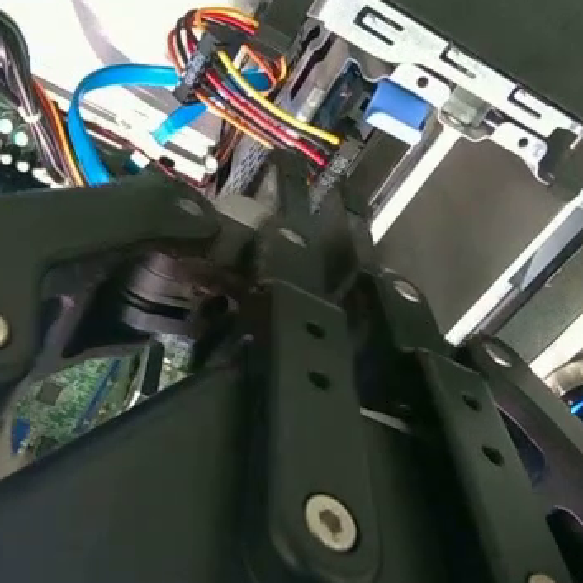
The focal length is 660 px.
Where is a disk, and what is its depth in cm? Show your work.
Position in the image: (392, 111)
Edges: (371, 98), (424, 124)
Size in pixels = √((424 − 371)² + (124 − 98)²) = 59 px
Real size ≈ 1.7 cm
Depth = focal length × real size ÷ size in pixels = 660 × 1.7 ÷ 59 = 19.0 cm
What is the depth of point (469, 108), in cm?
19.3
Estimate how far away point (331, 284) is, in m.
0.132
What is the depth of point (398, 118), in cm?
18.4
